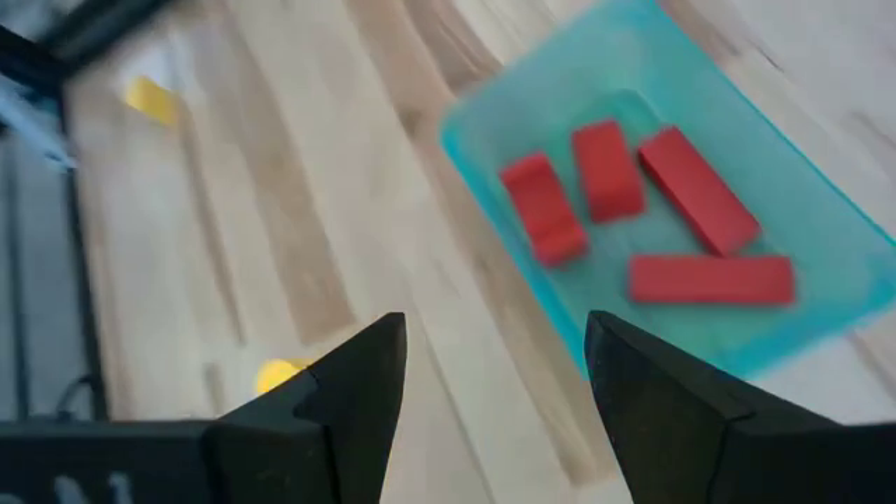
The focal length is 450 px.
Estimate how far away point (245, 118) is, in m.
0.393
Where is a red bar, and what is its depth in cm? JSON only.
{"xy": [717, 216], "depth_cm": 23.5}
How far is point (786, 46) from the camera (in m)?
0.259
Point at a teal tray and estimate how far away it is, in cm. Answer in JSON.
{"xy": [620, 69], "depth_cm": 27.4}
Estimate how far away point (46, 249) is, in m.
0.444
